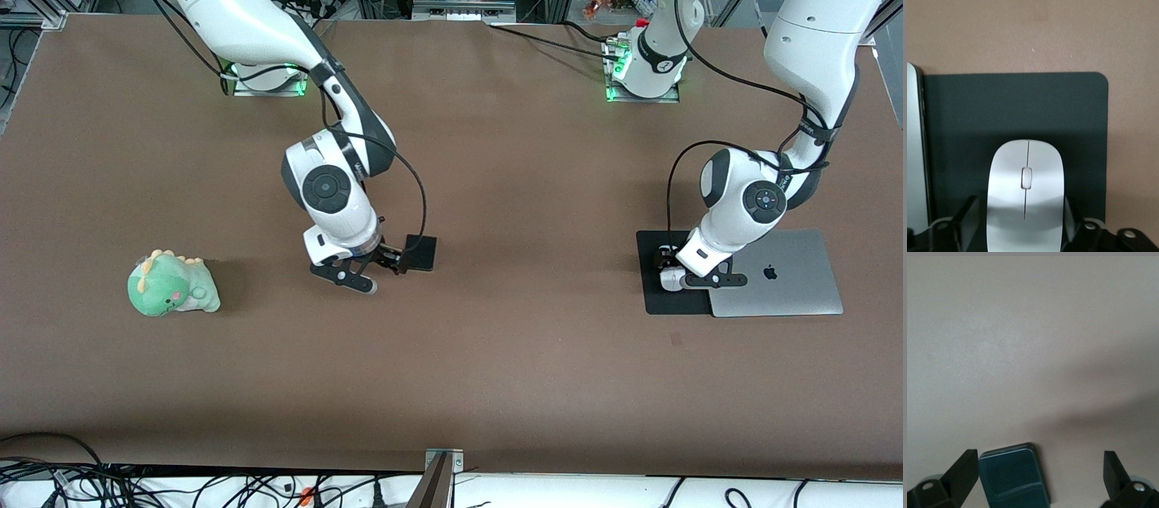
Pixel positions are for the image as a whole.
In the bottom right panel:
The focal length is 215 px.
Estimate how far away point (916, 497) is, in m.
0.099
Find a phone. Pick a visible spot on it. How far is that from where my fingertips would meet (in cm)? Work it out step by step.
Where the fingertips would meet: at (1042, 456), depth ≈ 16.4 cm
Phone: at (1013, 479), depth ≈ 25.1 cm
Forward = object depth − fingertip depth = 25.1 − 16.4 = 8.7 cm
Right of the fingertips ≈ -4.0 cm
Down from the fingertips ≈ 5.9 cm
Straight-line distance = √(forward² + right² + down²) = √(8.7² + (-4.0)² + 5.9²) = 11.2 cm
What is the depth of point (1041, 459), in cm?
26.2
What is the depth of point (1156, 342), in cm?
23.8
